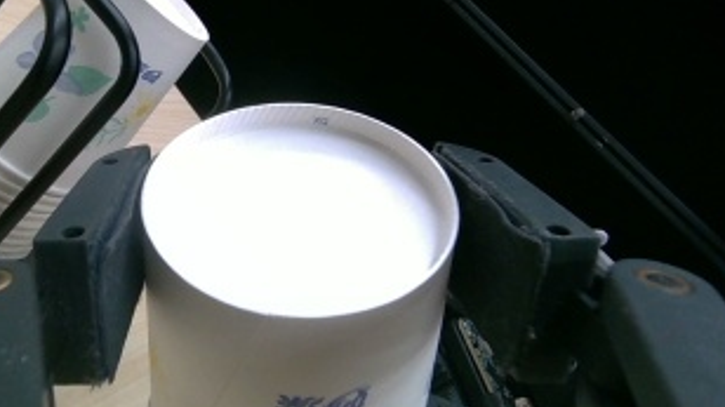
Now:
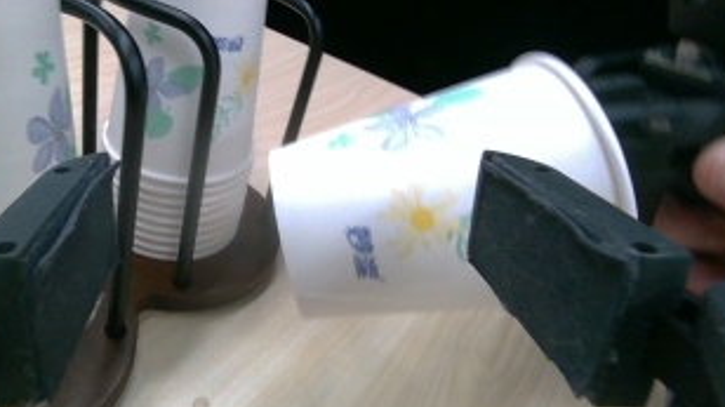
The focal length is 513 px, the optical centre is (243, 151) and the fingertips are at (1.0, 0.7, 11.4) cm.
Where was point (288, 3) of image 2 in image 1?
[213, 67]
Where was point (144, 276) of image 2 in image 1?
out of view
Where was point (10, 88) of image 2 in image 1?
out of view
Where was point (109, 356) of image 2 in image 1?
out of view
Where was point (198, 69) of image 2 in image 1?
[107, 80]
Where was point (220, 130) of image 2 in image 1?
[91, 146]
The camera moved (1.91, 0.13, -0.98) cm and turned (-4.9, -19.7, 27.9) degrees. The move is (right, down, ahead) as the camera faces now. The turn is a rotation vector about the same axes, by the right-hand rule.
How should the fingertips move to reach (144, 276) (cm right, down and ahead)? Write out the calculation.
Same point in image 1: out of view, so can't triangulate
Depth ≈ 22.7 cm
Right of the camera = (x - centre x) × depth / focal length = (144 - 243) × 22.7 / 513 = -4.4 cm
Down from the camera = (y - centre y) × depth / focal length = (276 - 151) × 22.7 / 513 = 5.5 cm
From the fingertips = (right, down, depth) - fingertips = (-4.4, 5.5, 22.7) - (1.0, 0.7, 11.4) = (-5.4, 4.8, 11.3) cm
Between the fingers? no
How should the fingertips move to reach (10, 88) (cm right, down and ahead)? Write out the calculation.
Same point in image 1: out of view, so can't triangulate
Depth ≈ 12.2 cm
Right of the camera = (x - centre x) × depth / focal length = (10 - 243) × 12.2 / 513 = -5.5 cm
Down from the camera = (y - centre y) × depth / focal length = (88 - 151) × 12.2 / 513 = -1.5 cm
From the fingertips = (right, down, depth) - fingertips = (-5.5, -1.5, 12.2) - (1.0, 0.7, 11.4) = (-6.5, -2.2, 0.8) cm
Between the fingers? no
